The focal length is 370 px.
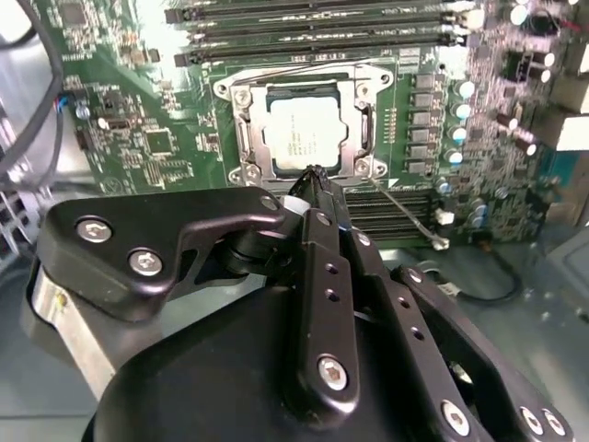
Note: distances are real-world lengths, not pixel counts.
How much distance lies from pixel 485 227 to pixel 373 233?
0.08m

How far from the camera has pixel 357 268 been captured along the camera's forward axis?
112 millimetres

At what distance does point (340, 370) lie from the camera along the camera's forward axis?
0.07 meters

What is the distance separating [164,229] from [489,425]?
88mm

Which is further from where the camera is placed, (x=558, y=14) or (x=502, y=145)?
(x=502, y=145)

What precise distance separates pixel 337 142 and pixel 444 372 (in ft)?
0.54

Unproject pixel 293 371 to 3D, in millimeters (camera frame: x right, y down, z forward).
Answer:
(0, 27, 65)

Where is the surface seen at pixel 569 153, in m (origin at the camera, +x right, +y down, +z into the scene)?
(0.167, -0.039, 0.218)

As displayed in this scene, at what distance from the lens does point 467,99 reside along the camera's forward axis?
21.3 cm

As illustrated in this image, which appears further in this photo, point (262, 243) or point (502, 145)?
point (502, 145)

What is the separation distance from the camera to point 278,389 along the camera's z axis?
0.215 feet

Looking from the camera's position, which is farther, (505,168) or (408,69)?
(505,168)

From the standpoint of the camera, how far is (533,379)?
0.17m

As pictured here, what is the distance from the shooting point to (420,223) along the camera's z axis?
252 mm

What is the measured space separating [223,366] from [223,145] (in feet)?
0.61

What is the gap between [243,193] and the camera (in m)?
0.11

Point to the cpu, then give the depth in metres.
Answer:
[308, 138], 0.220 metres

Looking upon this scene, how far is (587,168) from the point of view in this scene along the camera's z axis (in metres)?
0.21
